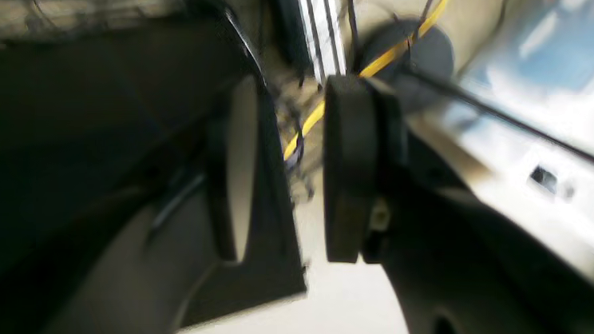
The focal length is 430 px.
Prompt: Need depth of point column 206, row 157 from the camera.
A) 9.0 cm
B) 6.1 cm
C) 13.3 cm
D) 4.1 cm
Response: A

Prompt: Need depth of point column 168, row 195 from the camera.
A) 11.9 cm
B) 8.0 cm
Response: B

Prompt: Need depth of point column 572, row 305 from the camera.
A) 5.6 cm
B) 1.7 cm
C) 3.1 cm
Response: A

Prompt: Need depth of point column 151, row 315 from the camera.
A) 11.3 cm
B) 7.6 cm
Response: B

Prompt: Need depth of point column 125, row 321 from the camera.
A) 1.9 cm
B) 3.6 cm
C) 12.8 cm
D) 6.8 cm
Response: D

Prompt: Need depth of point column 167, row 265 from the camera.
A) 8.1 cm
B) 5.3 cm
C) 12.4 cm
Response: A

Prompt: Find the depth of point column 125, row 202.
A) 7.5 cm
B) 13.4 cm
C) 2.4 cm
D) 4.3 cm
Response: A

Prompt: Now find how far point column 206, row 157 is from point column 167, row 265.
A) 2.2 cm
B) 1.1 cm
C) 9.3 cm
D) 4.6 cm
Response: A

